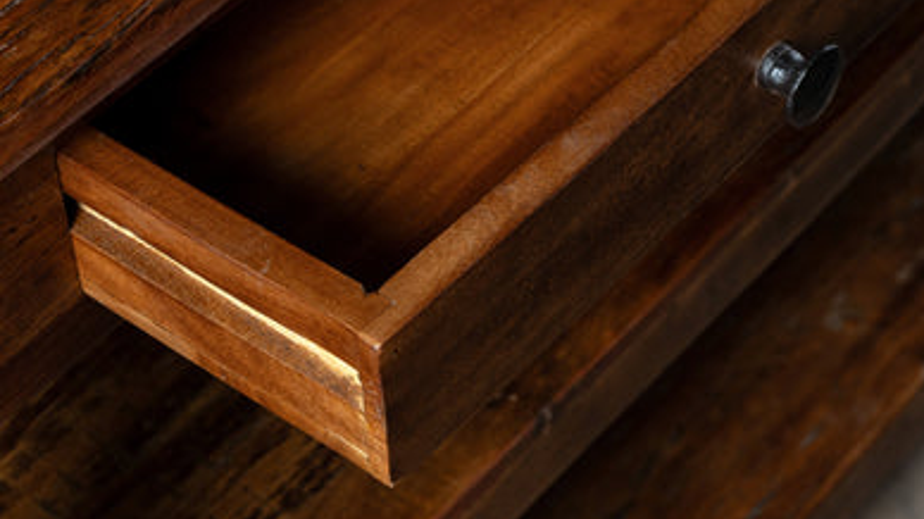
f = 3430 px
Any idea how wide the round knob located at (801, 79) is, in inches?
Roughly 1.1 in

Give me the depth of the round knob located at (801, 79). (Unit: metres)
Roughly 1.157 m

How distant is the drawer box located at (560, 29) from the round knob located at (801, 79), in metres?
Roughly 0.099 m

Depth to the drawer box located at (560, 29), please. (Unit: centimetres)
Roughly 121.2 cm

